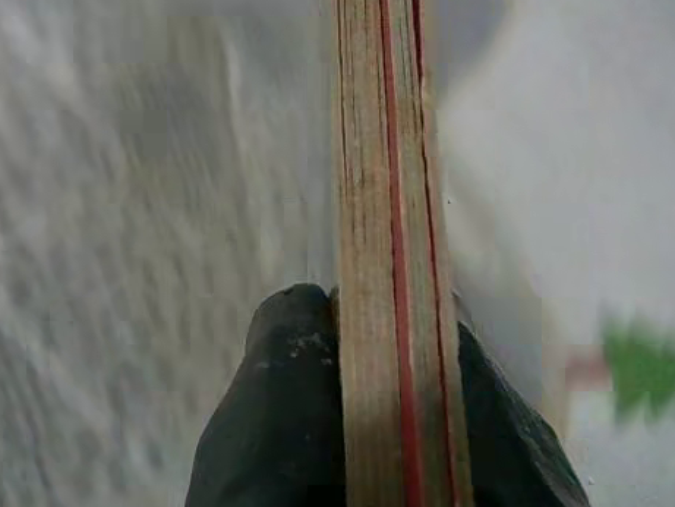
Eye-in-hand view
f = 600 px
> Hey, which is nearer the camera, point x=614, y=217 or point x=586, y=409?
point x=586, y=409
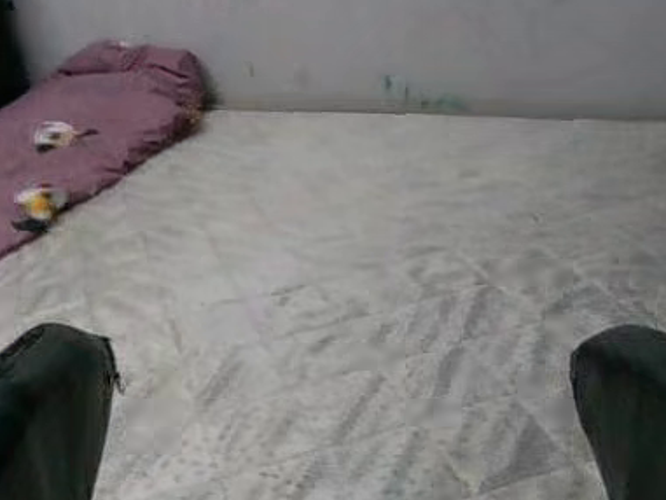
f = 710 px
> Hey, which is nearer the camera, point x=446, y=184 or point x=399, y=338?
point x=399, y=338
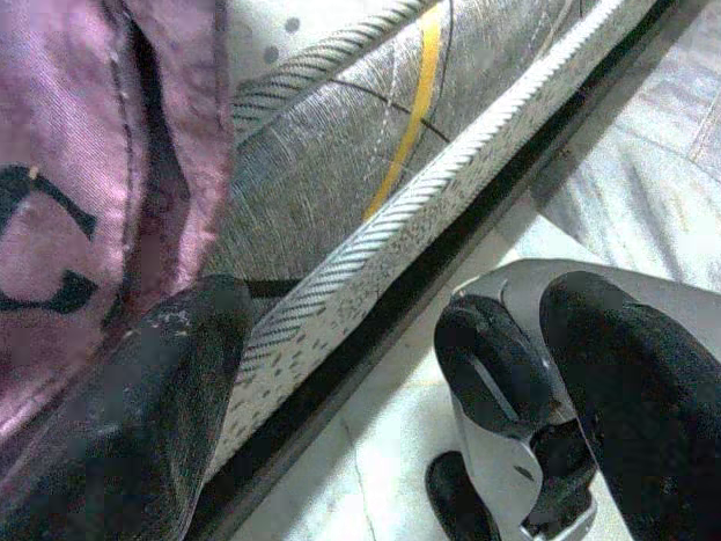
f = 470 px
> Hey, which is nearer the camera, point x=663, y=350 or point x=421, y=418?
point x=663, y=350
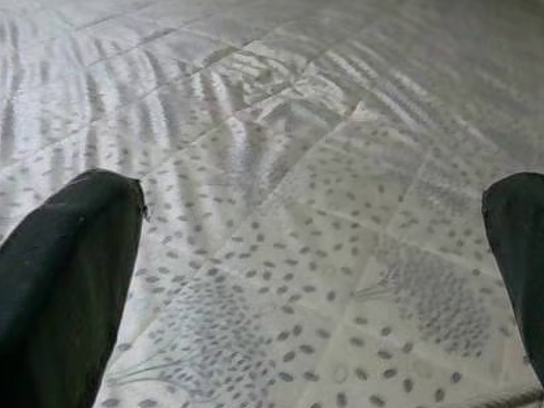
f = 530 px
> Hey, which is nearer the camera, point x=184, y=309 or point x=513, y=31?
point x=184, y=309
